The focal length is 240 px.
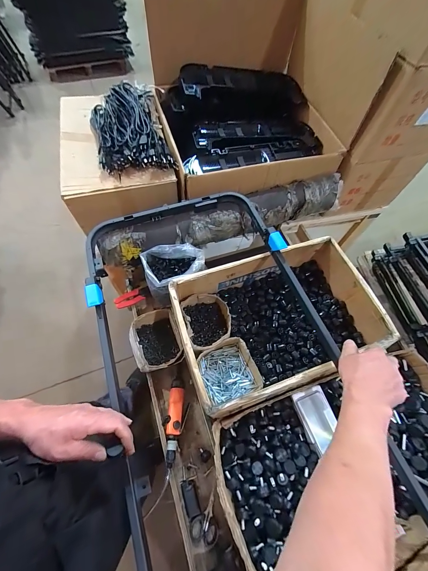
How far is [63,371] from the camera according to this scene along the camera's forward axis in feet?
4.675

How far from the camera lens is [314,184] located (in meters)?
0.857

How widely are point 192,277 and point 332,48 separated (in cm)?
93.0

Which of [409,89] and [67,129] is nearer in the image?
[409,89]

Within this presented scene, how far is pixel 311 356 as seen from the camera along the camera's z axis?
0.690m

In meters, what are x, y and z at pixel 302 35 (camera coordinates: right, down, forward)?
(0.333, -0.943, 0.920)

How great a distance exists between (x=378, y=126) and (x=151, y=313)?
89.1 cm

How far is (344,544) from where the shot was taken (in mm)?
214

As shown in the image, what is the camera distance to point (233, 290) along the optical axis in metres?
0.812

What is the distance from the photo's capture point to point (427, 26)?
55.8cm

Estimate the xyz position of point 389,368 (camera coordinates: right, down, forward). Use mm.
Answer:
(291, 138, 404)

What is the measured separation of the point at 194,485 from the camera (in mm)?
625

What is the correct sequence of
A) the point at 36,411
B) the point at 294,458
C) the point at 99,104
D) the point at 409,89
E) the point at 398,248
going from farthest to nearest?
the point at 398,248, the point at 99,104, the point at 409,89, the point at 294,458, the point at 36,411

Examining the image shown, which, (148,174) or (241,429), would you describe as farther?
(148,174)

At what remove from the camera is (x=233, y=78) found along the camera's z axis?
89.8 centimetres

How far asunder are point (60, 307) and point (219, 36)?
5.437ft

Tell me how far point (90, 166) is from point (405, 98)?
93.1 centimetres

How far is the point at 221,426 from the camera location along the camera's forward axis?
542 millimetres

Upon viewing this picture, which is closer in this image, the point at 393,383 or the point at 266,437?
the point at 393,383

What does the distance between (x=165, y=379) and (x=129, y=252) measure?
0.402 metres

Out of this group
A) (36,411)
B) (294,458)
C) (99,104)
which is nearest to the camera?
(36,411)

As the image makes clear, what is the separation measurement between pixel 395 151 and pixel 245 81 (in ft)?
1.929

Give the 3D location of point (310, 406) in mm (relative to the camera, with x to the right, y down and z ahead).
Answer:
(245, 307, 620)
